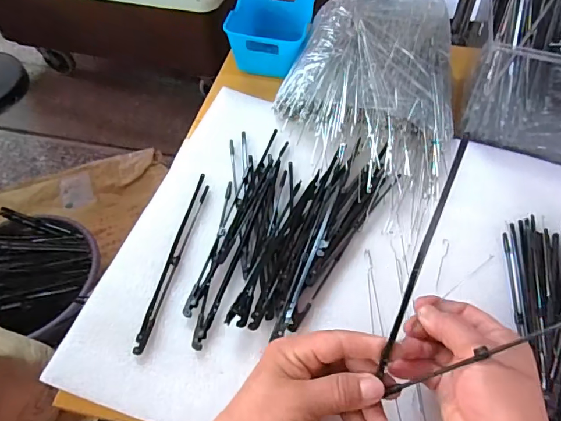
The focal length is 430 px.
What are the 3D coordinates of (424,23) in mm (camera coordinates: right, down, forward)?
(190, -248, 552)

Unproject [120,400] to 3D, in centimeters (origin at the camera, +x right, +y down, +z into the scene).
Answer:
(-12.2, 14.5, 33.5)

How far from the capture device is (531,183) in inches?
19.03

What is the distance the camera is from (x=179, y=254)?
0.401m

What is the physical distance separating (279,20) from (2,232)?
2.323 ft

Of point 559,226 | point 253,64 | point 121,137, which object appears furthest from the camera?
point 121,137

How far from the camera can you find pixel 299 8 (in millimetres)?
620

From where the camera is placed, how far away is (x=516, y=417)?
9.83 inches

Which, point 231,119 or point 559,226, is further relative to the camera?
point 231,119

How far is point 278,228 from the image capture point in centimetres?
42.2

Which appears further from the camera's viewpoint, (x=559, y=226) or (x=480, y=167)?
(x=480, y=167)

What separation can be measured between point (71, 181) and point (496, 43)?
1.001 metres

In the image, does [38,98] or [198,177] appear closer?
[198,177]

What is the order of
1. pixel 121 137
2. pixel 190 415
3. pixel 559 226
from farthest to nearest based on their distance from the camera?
pixel 121 137 → pixel 559 226 → pixel 190 415

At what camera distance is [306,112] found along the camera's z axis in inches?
18.99

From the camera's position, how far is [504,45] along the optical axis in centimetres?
44.8

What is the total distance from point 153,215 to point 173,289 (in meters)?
0.080

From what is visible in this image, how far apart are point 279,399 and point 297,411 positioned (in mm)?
14

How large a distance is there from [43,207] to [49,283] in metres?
0.280

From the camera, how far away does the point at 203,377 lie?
346 millimetres

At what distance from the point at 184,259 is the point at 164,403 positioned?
0.120m

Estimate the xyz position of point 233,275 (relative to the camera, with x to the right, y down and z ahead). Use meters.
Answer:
(-0.043, 0.059, 0.392)

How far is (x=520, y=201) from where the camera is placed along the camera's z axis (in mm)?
461
